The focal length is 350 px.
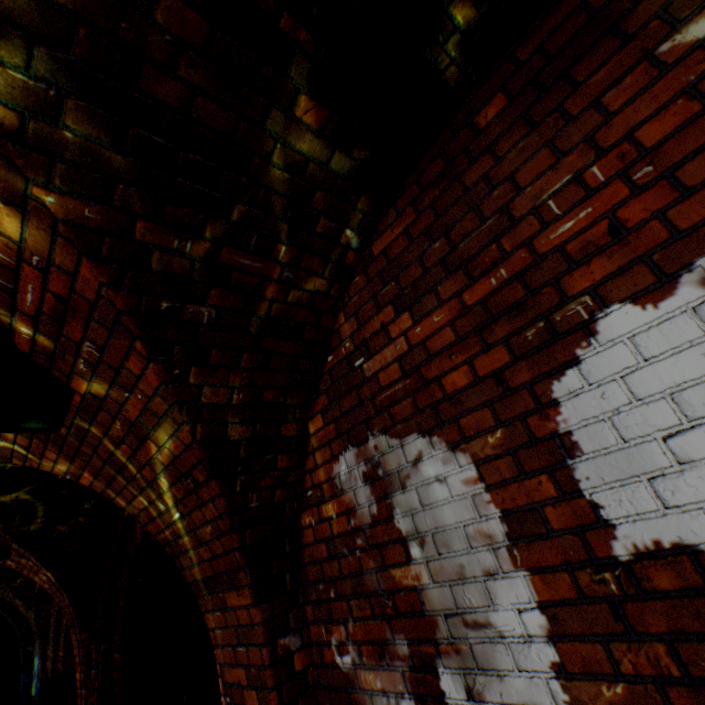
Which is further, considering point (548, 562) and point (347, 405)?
point (347, 405)

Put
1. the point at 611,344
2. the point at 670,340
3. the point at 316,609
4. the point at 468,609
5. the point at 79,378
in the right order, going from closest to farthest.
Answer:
the point at 670,340
the point at 611,344
the point at 468,609
the point at 79,378
the point at 316,609

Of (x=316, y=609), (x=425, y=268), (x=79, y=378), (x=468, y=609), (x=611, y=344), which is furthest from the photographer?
(x=316, y=609)

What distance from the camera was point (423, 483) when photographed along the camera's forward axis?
4.91 feet

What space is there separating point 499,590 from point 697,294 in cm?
111

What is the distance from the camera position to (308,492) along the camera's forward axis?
2041mm

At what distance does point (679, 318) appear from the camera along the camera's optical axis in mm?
966

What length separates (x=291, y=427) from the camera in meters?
2.04

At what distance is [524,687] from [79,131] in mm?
2244

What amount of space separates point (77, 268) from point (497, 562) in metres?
1.83

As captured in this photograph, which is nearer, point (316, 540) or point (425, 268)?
point (425, 268)

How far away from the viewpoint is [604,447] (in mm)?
1057

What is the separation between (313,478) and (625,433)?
4.95ft

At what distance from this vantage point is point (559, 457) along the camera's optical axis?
1140 millimetres

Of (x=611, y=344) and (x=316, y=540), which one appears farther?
(x=316, y=540)

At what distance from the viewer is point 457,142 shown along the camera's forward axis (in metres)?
1.55

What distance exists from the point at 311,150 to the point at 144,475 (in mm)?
1980

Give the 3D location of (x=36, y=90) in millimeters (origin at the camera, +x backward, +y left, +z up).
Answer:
(-987, 884, 732)

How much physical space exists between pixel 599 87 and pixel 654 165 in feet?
1.18

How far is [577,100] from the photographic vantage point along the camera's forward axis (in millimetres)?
1213

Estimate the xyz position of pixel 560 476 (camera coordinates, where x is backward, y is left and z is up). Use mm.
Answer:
(-1132, -667, -398)

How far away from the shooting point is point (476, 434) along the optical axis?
4.42 feet

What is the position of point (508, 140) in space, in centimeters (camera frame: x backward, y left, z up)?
(-138, -61, 83)
